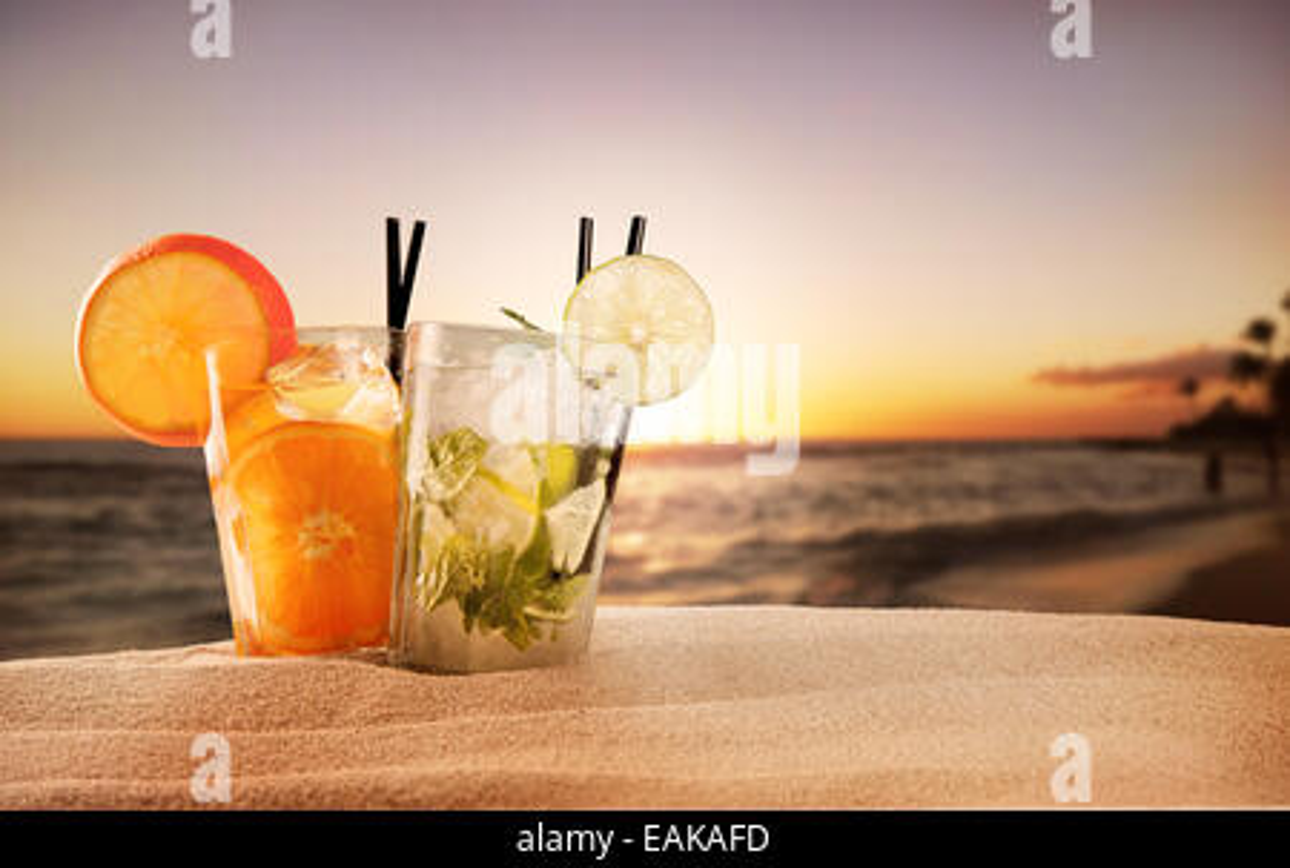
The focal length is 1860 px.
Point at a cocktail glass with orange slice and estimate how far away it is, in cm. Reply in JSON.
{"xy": [308, 491], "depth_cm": 54.5}
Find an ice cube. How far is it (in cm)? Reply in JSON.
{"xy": [336, 385], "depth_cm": 55.2}
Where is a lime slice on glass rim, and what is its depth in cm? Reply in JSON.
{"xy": [640, 328], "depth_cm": 54.7}
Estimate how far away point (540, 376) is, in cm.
52.7
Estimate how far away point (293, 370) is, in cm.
55.2
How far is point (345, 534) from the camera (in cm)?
54.7
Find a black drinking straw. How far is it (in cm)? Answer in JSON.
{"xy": [623, 445], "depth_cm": 54.8}
